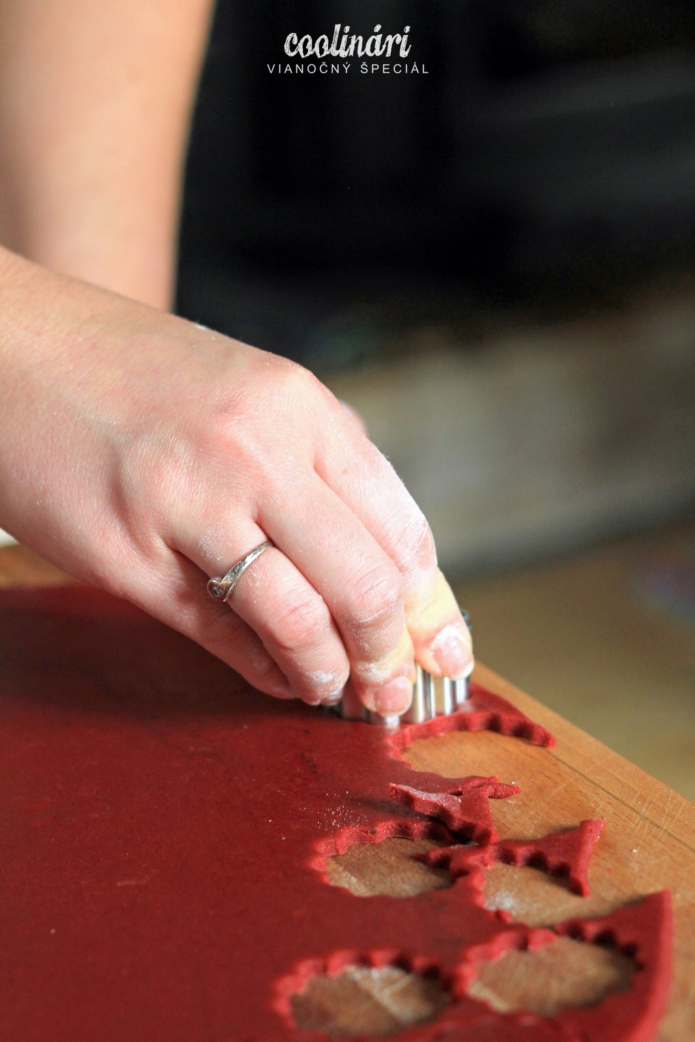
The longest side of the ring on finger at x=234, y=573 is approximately 0.021m.
